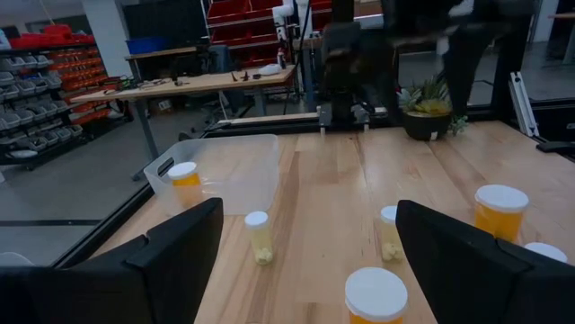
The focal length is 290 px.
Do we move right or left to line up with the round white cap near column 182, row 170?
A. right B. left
B.
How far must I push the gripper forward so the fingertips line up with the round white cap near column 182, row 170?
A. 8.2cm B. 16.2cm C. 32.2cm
C.
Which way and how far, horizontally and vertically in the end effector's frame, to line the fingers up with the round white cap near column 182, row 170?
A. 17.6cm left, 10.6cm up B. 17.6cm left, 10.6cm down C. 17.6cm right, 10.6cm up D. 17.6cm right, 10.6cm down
B.
